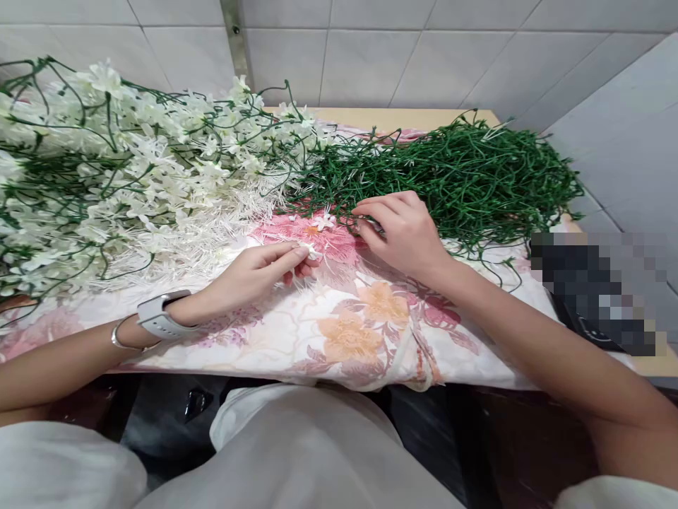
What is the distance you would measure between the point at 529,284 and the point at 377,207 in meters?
0.231

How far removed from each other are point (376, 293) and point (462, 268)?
8.9 centimetres

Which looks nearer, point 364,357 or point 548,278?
point 364,357

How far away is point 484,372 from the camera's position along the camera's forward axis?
259 mm

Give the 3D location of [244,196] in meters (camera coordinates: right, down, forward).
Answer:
(-0.123, -0.100, 0.271)

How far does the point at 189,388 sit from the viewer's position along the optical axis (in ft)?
1.489

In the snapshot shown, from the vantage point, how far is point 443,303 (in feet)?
0.926

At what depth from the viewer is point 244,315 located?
229 millimetres

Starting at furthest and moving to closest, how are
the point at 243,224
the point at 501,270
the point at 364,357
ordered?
the point at 501,270
the point at 243,224
the point at 364,357

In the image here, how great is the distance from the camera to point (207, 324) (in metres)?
0.216

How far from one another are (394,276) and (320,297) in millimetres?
97

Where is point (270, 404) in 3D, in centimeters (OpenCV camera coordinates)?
(-10.1, 29.4, 31.3)

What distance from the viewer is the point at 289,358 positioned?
0.218 metres

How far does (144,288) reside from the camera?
0.215 m

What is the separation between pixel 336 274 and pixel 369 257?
0.177 feet

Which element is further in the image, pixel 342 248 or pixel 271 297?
pixel 342 248

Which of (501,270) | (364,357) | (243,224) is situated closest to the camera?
(364,357)

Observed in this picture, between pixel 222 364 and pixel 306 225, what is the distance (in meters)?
0.235

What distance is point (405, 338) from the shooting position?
0.251 metres

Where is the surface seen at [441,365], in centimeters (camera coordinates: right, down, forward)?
(9.9, 14.6, 24.8)

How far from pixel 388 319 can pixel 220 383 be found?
1.753 ft

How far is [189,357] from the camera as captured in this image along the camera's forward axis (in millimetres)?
199
